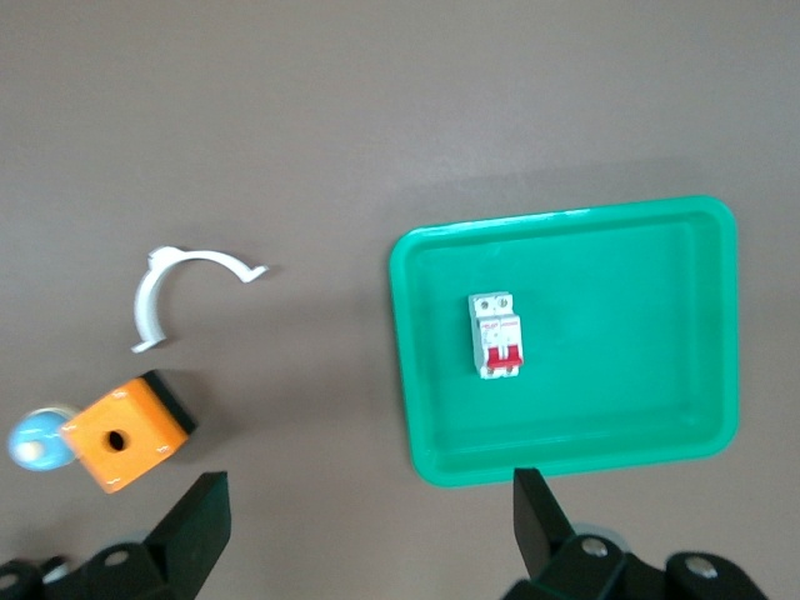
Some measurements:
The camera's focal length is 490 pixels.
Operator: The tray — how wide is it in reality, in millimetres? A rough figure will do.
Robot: 331 mm
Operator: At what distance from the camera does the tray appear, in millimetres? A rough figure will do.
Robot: 494 mm
